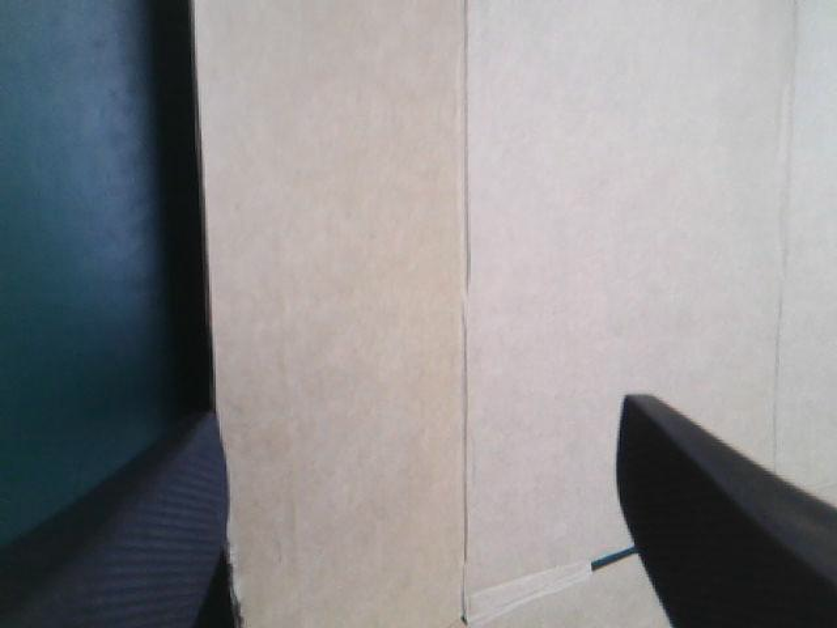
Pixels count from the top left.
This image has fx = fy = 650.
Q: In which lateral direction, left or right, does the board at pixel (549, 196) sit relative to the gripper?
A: right
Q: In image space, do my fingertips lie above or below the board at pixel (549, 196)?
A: below
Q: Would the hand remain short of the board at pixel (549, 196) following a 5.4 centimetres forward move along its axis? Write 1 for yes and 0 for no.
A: 1
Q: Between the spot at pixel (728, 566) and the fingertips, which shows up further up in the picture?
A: the fingertips
